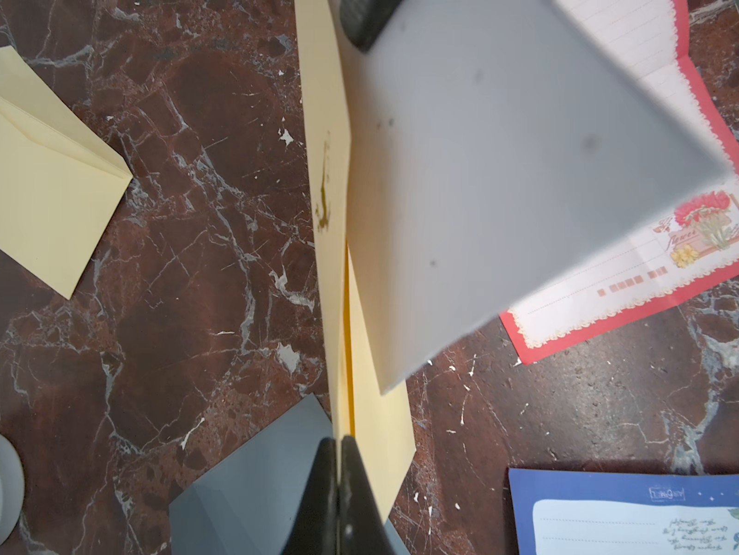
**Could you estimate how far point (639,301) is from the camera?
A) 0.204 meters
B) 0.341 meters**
A)

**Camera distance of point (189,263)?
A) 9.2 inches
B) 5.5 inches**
A)

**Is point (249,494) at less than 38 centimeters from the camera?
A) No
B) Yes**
B)

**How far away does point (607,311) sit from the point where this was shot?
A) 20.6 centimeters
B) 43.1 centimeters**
A)

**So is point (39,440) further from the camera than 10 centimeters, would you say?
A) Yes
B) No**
A)

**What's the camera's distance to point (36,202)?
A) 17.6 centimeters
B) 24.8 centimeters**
B)

